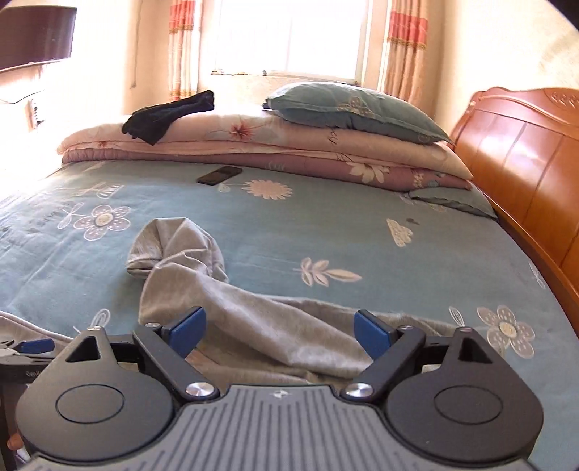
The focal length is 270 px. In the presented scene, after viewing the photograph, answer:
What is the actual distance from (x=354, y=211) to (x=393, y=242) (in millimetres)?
165

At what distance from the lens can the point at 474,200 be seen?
832 millimetres

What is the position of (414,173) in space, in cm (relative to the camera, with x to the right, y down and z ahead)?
(49.2, -27.9, 87.6)

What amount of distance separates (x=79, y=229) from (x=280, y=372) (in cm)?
57.5

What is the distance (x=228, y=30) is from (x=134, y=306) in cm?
267.2

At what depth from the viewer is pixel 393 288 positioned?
0.456 m

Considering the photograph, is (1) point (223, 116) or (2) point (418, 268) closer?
(2) point (418, 268)

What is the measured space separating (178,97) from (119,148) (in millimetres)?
1559

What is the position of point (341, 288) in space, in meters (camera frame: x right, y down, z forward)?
(0.103, 0.067, 0.446)

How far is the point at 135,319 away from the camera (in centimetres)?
34.8

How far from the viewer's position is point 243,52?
2027mm

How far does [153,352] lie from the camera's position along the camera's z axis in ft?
0.229

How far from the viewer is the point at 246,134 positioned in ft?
2.887

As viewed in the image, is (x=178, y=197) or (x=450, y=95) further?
(x=450, y=95)

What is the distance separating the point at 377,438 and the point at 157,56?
2.956 m

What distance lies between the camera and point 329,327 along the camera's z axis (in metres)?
0.333

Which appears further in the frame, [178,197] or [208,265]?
[178,197]

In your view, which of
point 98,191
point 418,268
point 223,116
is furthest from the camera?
point 223,116

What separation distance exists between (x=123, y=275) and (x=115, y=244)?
119mm

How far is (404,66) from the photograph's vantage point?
1.678 m

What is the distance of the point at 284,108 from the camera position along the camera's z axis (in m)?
0.777

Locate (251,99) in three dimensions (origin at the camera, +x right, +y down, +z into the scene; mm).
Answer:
(-257, -1363, 2181)

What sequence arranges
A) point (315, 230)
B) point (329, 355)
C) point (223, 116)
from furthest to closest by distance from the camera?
1. point (223, 116)
2. point (315, 230)
3. point (329, 355)
